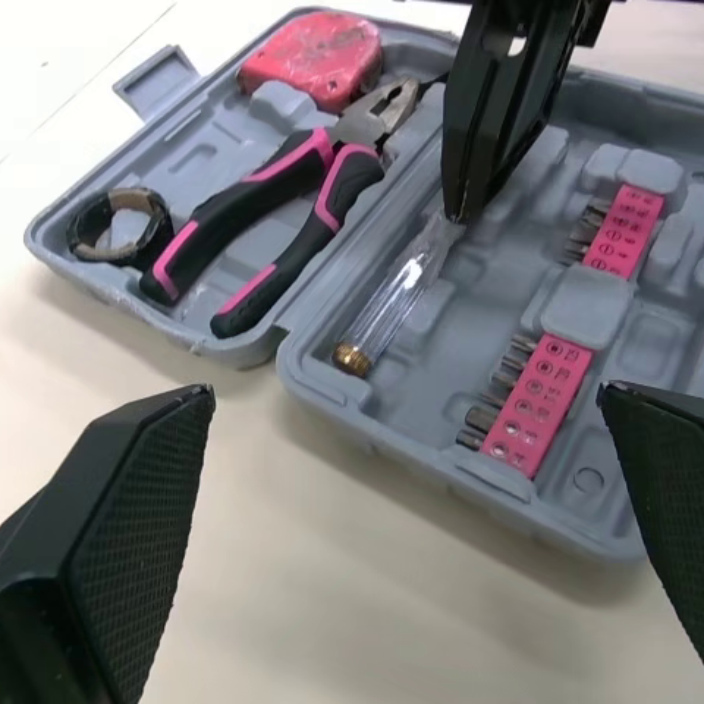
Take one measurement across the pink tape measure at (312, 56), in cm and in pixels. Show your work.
Real size ≈ 6.1 cm
Endpoints: (262, 45), (377, 71)
Apparent size = √((377 − 262)² + (71 − 45)²) = 118 px
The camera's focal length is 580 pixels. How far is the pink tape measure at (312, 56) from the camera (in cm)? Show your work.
Depth = focal length × real size ÷ apparent size = 580 × 6.1 ÷ 118 = 30.0 cm
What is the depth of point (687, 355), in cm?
17.8
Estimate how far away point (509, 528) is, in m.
0.163
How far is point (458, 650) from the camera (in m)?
0.149
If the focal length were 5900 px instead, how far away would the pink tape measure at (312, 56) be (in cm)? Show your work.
Depth = focal length × real size ÷ apparent size = 5900 × 6.1 ÷ 118 = 305.0 cm
